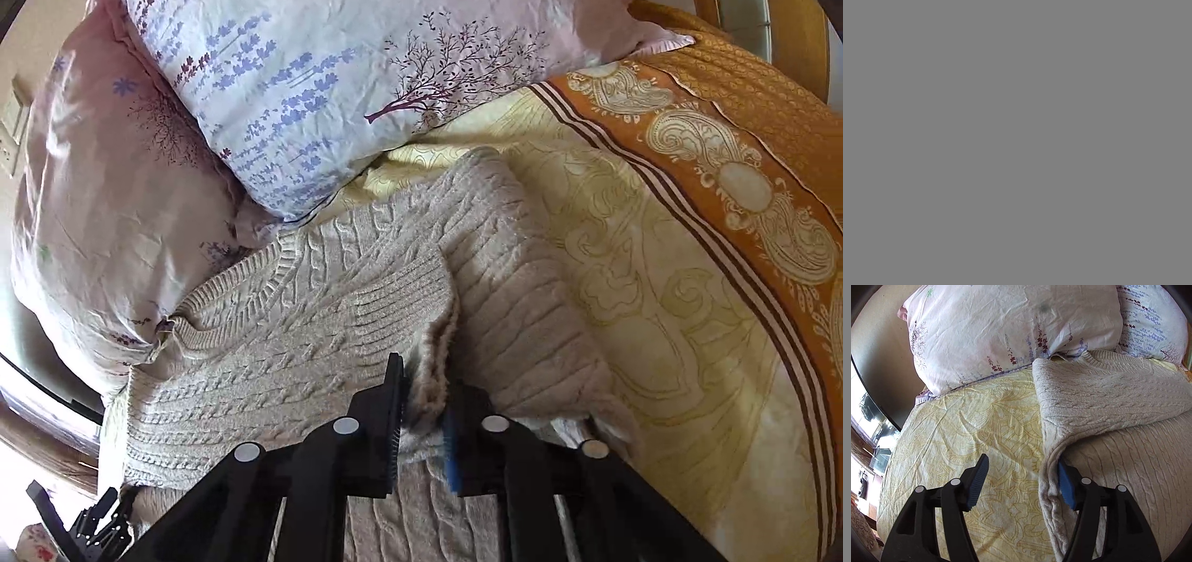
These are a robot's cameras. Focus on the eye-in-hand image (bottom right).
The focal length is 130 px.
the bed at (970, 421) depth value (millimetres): 190
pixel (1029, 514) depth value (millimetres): 95
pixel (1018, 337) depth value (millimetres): 184
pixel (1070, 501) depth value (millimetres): 67
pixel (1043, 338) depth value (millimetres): 194
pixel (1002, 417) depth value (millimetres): 179
